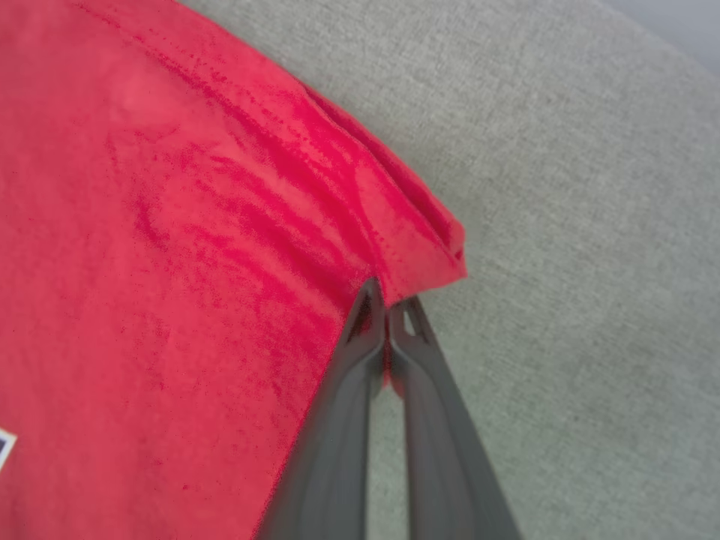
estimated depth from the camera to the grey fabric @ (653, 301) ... 142 mm
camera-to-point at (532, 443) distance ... 142 mm
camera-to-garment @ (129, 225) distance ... 135 mm
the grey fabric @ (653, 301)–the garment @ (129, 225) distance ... 206 mm
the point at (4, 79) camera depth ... 135 mm
